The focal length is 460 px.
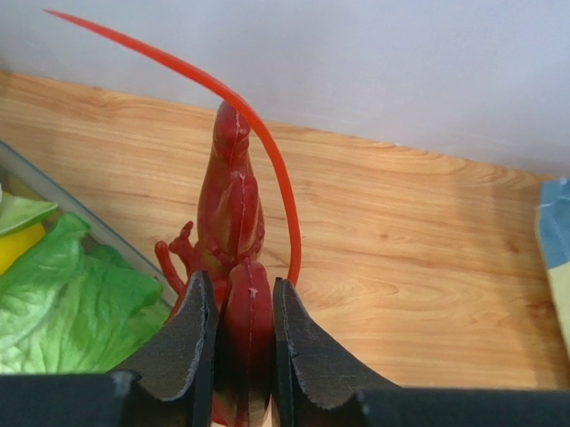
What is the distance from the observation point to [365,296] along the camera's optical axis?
0.44m

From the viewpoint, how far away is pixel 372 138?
18.75 inches

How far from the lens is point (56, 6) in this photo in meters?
0.31

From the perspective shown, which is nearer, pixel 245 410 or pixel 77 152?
pixel 245 410

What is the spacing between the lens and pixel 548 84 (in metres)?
0.37

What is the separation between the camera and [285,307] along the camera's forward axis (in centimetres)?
11.2

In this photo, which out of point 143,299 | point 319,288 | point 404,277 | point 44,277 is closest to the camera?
point 44,277

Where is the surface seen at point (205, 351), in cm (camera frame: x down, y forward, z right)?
(2.6, 8.5, -1.5)

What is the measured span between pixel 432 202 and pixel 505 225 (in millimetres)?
88

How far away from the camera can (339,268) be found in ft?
1.43

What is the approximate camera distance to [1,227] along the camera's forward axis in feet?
0.94

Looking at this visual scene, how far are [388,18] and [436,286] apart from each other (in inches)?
10.30

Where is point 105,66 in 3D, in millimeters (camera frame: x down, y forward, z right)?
(-122, 378, -150)

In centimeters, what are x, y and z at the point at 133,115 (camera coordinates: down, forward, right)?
(-8.8, 41.1, -13.7)

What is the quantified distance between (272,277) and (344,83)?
0.579 ft

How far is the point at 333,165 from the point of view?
458 millimetres

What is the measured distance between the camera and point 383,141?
18.94 inches

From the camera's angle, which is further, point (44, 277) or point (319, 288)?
point (319, 288)

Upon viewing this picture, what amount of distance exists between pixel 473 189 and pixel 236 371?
0.45 meters

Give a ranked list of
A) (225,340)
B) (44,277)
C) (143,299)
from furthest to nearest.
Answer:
(143,299) > (44,277) > (225,340)

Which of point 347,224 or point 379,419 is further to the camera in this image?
point 347,224

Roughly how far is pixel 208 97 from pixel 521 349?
39.4 cm
